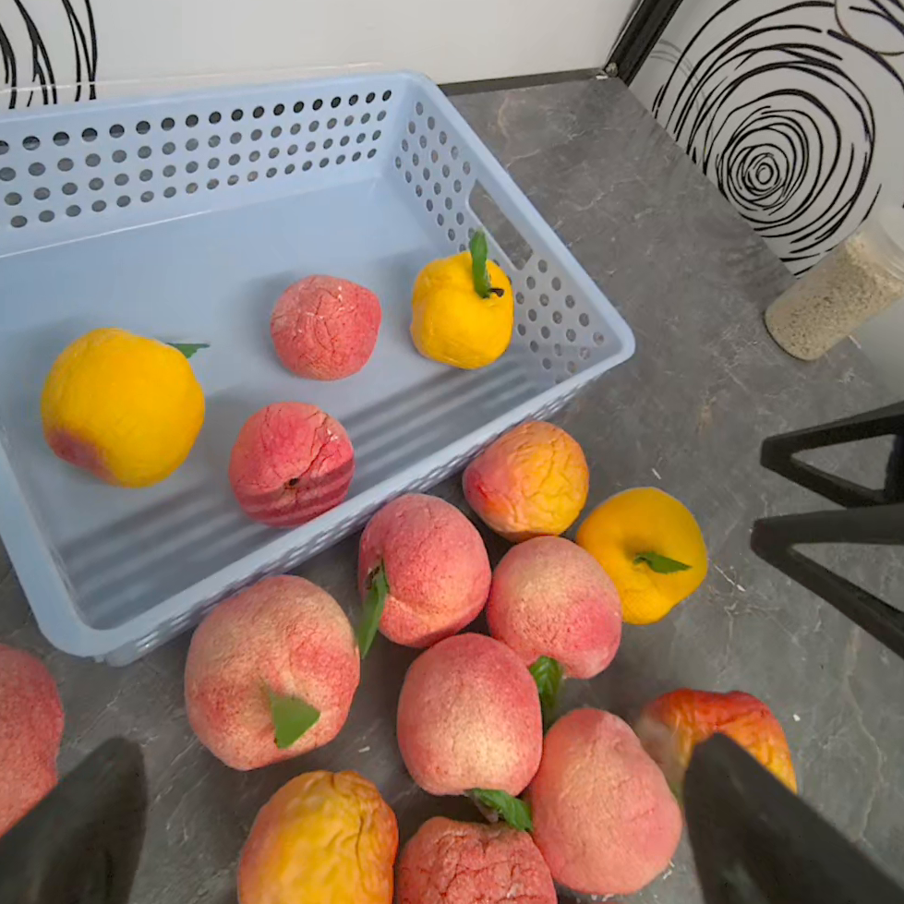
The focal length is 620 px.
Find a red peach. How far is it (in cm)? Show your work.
Position in the image: (273, 642)
Edge pixels: (184, 697), (354, 644)
Size in the image = √((354 − 184)² + (697 − 644)²) = 178 px
Physical size ≈ 6.9 cm
Depth = focal length × physical size ÷ size in the image = 620 × 6.9 ÷ 178 = 24.0 cm
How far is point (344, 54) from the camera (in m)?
0.56
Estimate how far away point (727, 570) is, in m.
0.43
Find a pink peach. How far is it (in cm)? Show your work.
Position in the image: (470, 707)
Edge pixels: (396, 715), (540, 713)
Size in the image = √((540 − 396)² + (715 − 713)²) = 144 px
Physical size ≈ 6.3 cm
Depth = focal length × physical size ÷ size in the image = 620 × 6.3 ÷ 144 = 27.1 cm
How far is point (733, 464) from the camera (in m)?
0.49
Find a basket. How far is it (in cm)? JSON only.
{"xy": [144, 214], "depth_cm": 39.9}
